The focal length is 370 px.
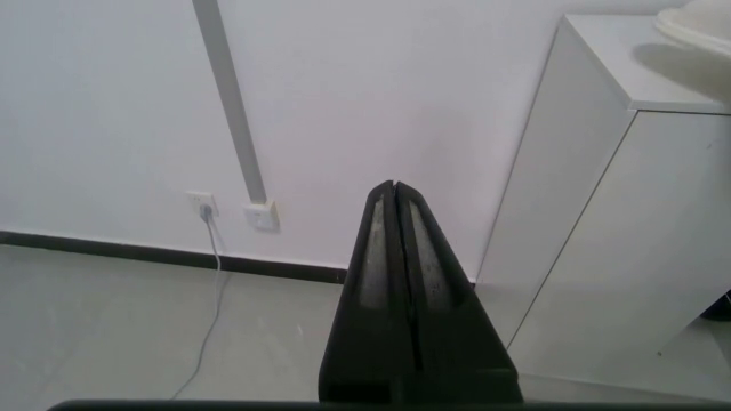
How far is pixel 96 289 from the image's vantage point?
0.91 m

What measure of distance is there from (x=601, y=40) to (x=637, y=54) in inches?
1.71

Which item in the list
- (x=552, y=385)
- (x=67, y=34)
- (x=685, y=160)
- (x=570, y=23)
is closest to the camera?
(x=685, y=160)

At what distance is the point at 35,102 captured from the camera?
2.222 feet

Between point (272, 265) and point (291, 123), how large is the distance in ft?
1.32

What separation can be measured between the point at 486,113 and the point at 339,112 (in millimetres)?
242

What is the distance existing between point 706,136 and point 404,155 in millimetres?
415

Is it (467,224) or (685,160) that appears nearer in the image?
(685,160)

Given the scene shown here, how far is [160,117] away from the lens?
0.67 m

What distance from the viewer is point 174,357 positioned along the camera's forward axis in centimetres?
80.7

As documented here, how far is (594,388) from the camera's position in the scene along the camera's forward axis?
0.73m

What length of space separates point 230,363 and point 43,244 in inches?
24.39

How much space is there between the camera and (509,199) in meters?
0.66

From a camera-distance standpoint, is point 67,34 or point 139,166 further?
point 139,166

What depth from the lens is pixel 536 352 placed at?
650 mm

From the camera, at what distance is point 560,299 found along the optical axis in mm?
530

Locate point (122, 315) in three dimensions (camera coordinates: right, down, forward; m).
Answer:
(-0.566, 0.257, 0.869)

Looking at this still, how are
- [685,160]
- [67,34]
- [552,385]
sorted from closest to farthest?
[685,160] → [67,34] → [552,385]

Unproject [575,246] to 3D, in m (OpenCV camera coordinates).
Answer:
(0.259, 0.048, 0.452)

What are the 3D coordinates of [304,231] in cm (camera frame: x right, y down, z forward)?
(-13.1, 5.4, 83.5)

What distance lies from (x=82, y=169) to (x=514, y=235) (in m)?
0.87

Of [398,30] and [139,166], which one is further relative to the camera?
[139,166]

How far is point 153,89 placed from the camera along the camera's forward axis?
637mm
